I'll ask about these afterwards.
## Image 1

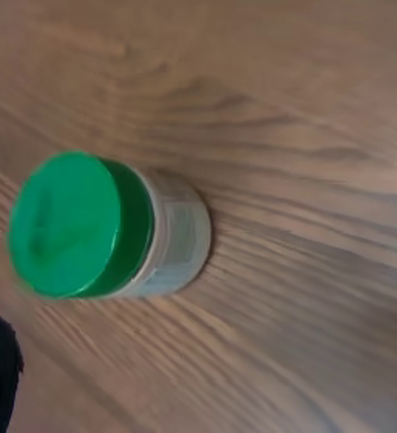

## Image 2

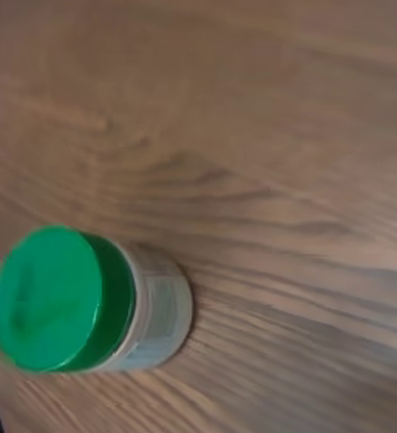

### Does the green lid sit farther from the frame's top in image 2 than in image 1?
yes

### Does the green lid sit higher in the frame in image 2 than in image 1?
no

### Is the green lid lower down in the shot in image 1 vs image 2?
no

